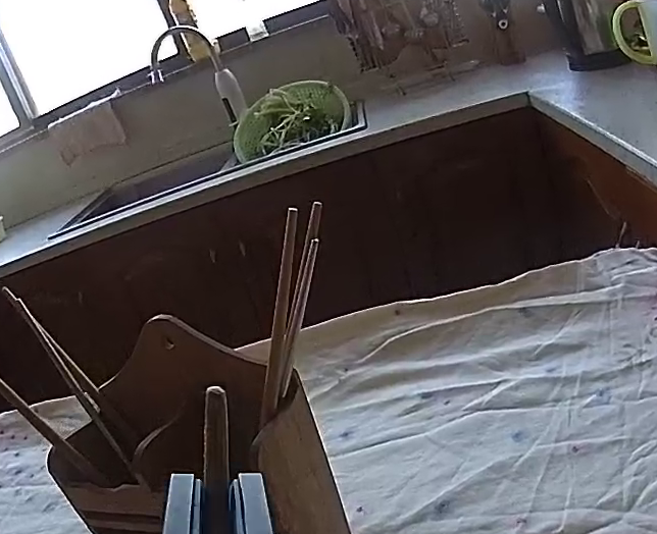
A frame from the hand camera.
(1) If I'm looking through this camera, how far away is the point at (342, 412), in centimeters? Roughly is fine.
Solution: about 52 centimeters
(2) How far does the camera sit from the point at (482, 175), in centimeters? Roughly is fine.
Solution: about 126 centimeters
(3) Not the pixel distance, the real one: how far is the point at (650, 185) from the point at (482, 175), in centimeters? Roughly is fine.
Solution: about 57 centimeters
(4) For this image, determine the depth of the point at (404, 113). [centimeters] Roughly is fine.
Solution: about 132 centimeters
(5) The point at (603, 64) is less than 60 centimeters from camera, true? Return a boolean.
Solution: false
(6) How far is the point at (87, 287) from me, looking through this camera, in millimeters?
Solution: about 1393 millimeters
